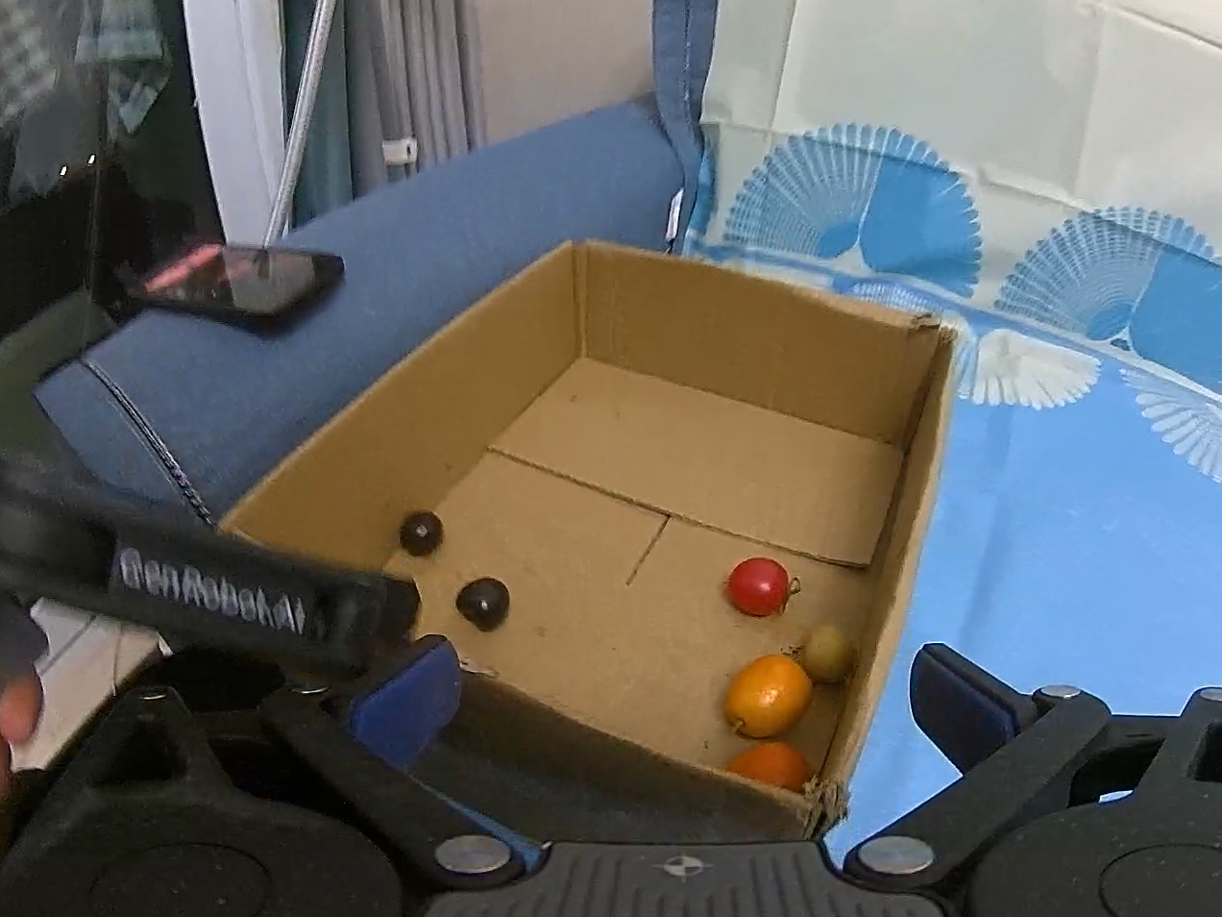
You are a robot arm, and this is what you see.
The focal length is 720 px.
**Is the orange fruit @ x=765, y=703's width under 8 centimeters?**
yes

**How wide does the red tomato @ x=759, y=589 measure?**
3.2 centimeters

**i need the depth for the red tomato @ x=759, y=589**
37.0 centimeters

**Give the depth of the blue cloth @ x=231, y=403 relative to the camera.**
32.8 centimeters

